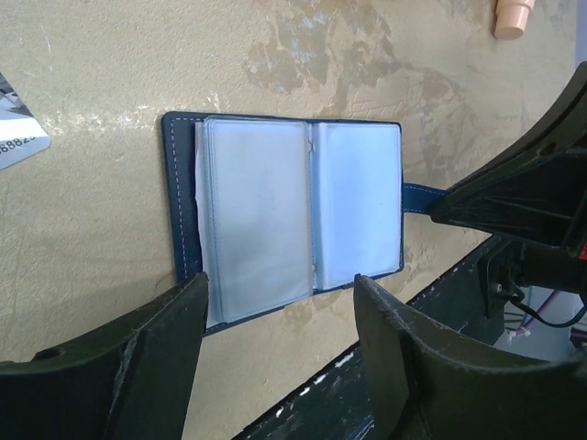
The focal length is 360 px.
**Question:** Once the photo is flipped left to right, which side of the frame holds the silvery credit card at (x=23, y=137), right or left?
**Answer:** right

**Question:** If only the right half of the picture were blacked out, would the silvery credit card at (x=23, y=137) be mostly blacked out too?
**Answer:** no

